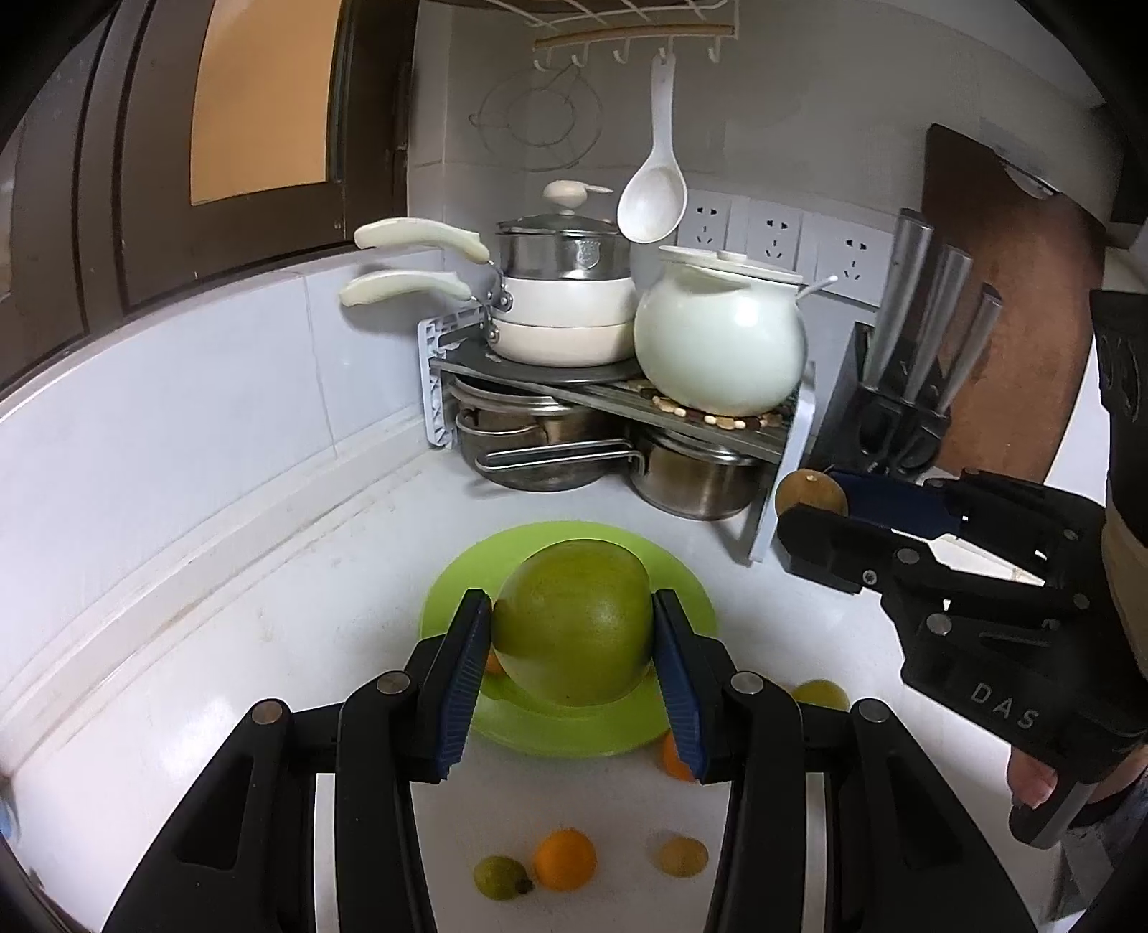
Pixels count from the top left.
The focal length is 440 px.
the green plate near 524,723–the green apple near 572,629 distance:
190 mm
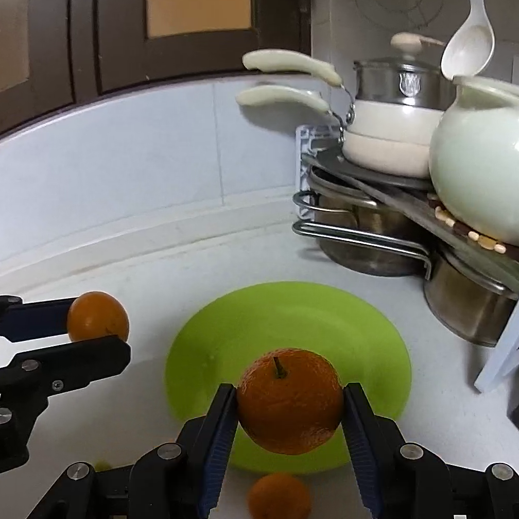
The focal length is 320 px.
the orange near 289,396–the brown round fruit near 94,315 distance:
93 mm
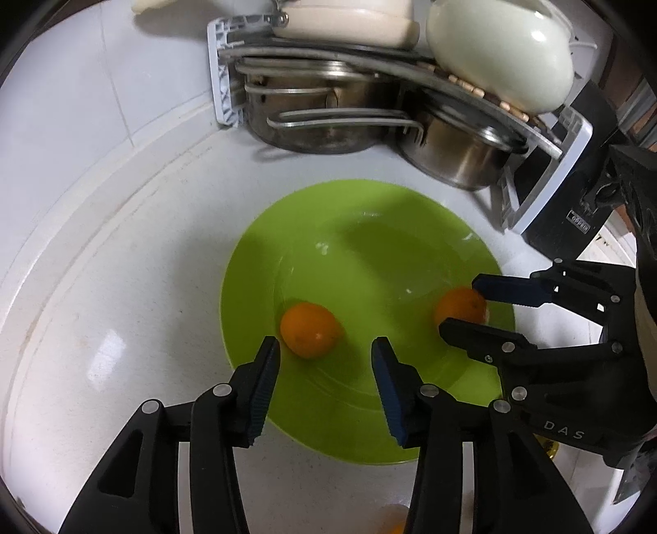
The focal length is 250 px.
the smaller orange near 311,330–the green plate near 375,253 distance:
93 mm
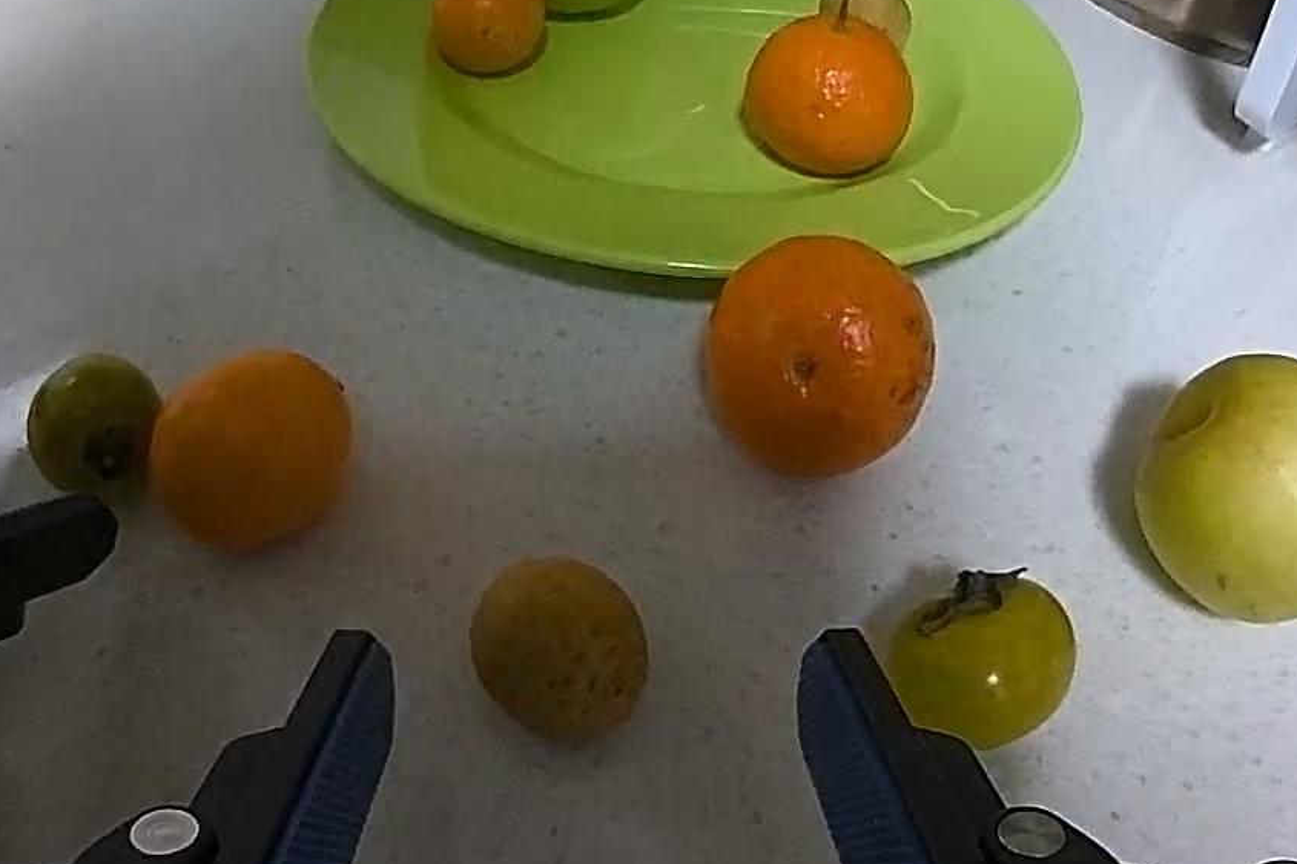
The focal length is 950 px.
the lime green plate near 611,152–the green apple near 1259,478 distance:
168 mm
